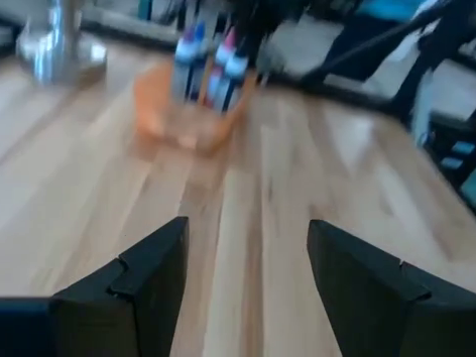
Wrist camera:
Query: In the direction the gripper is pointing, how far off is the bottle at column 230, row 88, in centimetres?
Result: approximately 31.7 cm
